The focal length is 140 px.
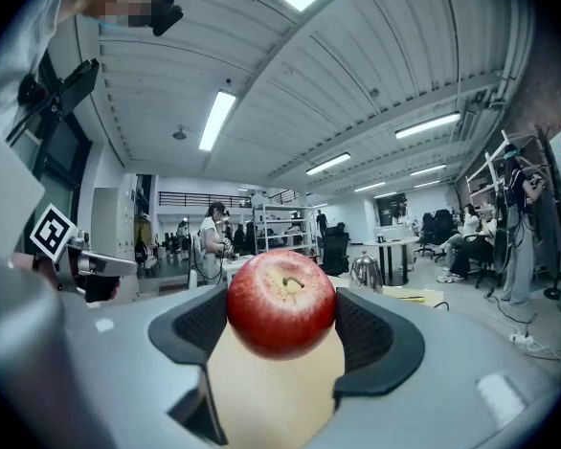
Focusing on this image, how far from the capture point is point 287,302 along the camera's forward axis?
7.5 centimetres

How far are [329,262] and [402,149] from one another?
345.0cm

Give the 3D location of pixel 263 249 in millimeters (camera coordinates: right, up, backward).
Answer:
(-456, -680, -3892)

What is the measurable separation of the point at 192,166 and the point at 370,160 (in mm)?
4711

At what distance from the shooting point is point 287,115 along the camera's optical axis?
1872mm

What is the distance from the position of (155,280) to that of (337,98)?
15.130 feet

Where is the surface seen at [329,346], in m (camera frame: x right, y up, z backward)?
(0.143, -0.360, -0.344)

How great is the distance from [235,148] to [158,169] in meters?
1.876

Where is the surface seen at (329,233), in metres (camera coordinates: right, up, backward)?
(0.912, -0.164, -2.589)

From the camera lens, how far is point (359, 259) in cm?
59.0

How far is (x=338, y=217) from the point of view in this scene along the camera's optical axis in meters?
5.110

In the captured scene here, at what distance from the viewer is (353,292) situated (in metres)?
0.079

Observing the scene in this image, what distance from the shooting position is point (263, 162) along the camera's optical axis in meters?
3.362

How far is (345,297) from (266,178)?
14.541 ft

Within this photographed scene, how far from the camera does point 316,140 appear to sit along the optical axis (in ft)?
8.382

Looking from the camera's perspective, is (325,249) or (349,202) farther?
(349,202)

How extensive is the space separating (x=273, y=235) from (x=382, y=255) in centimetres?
251.6

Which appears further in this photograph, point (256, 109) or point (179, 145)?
point (179, 145)

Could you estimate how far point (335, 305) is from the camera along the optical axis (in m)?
0.086

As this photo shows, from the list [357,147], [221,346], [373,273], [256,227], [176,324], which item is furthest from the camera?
[256,227]

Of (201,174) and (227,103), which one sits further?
(201,174)

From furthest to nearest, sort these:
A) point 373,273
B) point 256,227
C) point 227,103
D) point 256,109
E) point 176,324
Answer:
1. point 256,227
2. point 256,109
3. point 227,103
4. point 373,273
5. point 176,324

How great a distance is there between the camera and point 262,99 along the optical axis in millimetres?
1519
